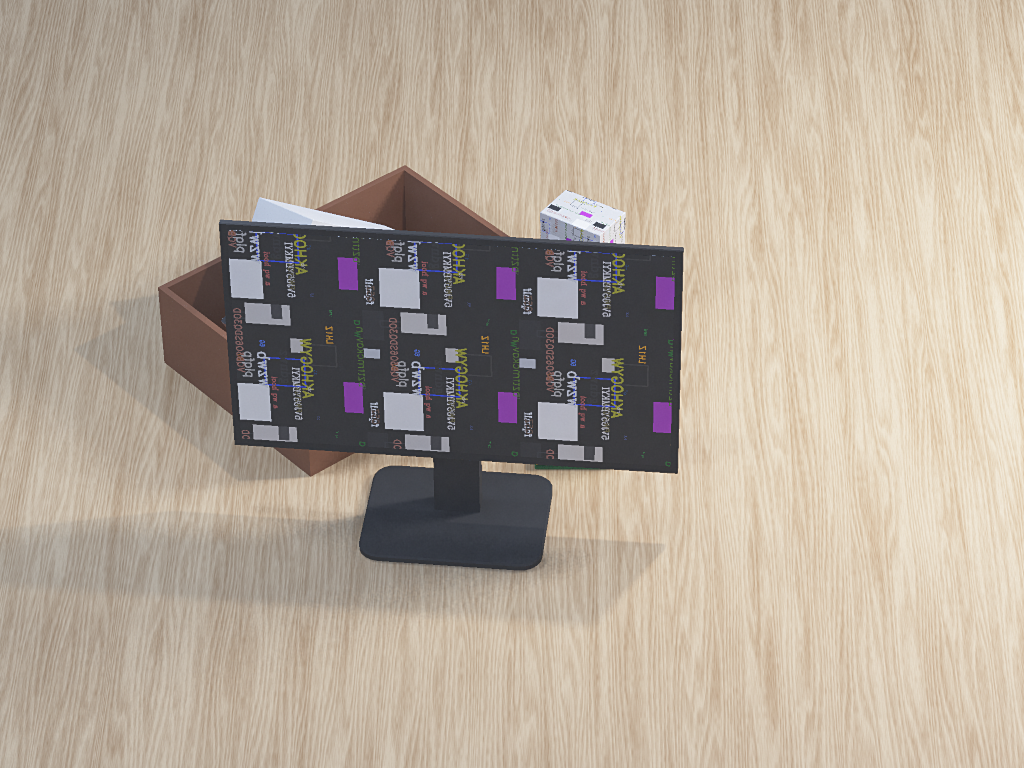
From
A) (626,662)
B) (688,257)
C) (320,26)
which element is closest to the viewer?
(626,662)

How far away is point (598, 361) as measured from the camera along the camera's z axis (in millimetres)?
4274

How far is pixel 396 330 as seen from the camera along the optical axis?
14.039ft

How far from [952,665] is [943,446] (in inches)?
15.54

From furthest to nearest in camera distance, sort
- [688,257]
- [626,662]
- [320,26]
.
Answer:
[320,26] > [688,257] > [626,662]

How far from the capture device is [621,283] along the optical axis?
4.20 meters

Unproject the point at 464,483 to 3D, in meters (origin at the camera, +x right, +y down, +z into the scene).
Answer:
(-0.057, 0.119, 4.426)

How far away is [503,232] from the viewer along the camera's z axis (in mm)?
4710

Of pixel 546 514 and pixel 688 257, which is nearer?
pixel 546 514

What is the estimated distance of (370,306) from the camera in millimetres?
4261

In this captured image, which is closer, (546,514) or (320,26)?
(546,514)

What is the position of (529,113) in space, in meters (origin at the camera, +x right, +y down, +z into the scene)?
(0.024, -0.375, 5.129)

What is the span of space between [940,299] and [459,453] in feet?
2.50

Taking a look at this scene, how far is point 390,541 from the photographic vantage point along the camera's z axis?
4.41m

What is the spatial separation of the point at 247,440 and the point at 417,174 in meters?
0.56

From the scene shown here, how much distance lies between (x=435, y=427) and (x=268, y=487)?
262mm

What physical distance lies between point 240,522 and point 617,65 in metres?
1.09

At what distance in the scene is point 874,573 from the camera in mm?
4375

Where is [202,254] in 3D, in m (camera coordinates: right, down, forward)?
(-0.408, -0.171, 4.880)

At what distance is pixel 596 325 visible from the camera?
4.24 m

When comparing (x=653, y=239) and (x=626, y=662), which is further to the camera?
(x=653, y=239)

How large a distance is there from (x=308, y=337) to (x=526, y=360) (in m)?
0.26

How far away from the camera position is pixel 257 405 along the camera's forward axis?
14.349 ft
